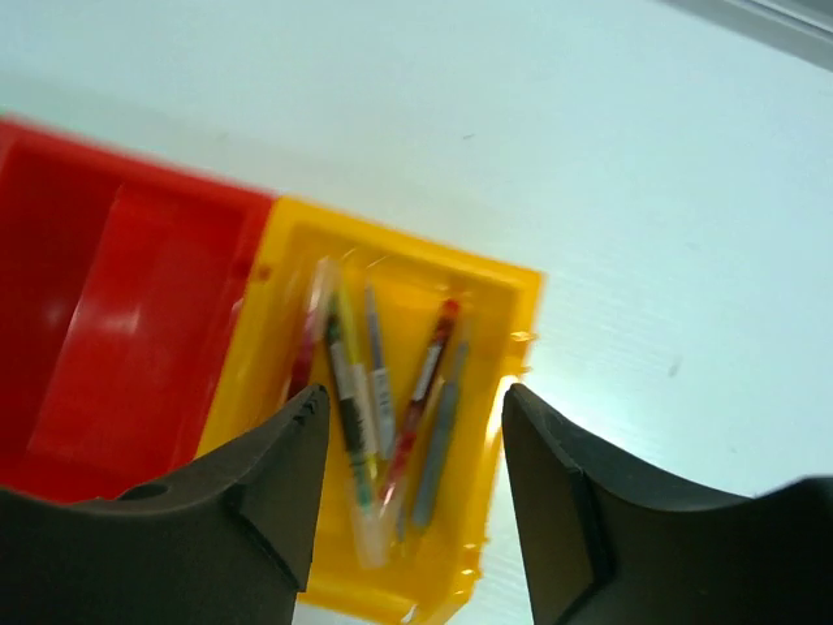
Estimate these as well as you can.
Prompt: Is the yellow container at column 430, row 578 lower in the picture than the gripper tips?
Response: Yes.

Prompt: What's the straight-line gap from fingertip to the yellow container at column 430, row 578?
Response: About 128 mm.

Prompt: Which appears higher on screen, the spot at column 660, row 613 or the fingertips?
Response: The fingertips.

